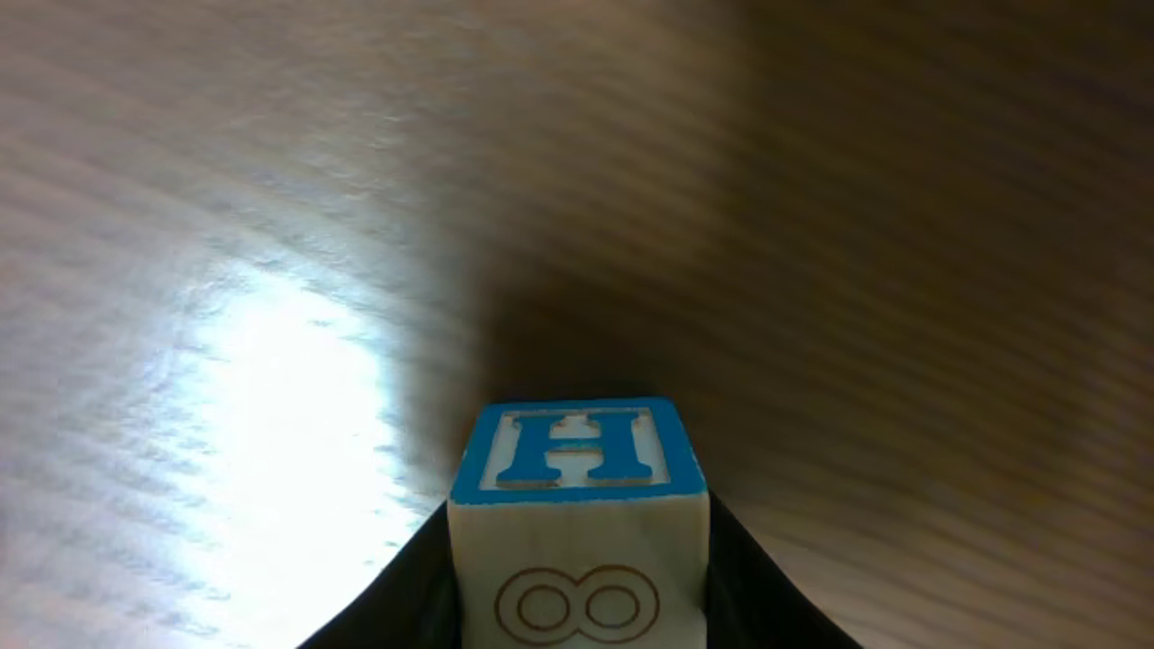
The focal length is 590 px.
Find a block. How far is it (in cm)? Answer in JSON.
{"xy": [579, 498], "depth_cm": 6.9}
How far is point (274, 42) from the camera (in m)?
0.078
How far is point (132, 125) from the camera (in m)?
0.079
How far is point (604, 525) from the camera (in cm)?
6.9
